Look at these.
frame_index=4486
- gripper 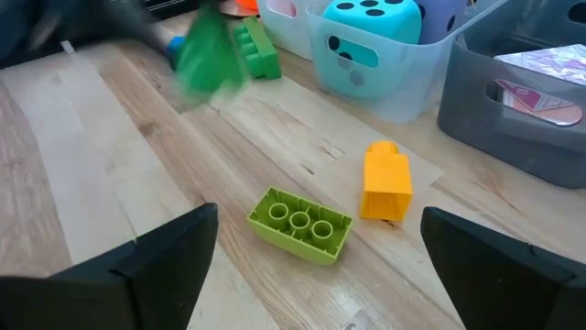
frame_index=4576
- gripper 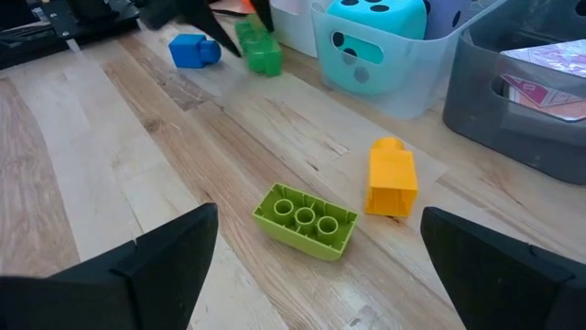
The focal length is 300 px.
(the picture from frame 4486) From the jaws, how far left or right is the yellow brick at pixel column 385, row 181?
2 inches right

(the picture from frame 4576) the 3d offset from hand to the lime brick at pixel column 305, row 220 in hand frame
0 inches left, 2 inches down, 3 inches forward

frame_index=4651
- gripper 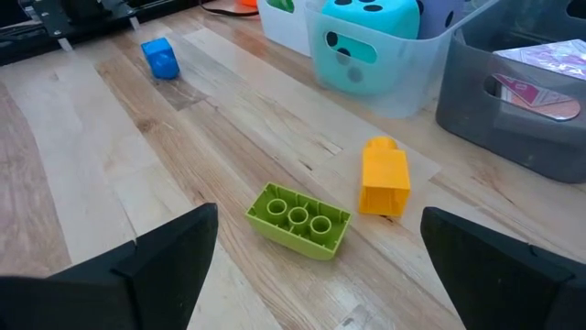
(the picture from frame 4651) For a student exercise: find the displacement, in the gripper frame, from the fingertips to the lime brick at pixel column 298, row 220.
0 inches left, 2 inches down, 3 inches forward

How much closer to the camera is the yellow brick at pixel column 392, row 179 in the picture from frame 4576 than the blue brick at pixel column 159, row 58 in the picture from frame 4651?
6 inches

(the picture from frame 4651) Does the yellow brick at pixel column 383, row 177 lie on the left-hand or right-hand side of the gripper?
right

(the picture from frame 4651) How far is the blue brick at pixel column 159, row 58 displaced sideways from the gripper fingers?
7 inches left

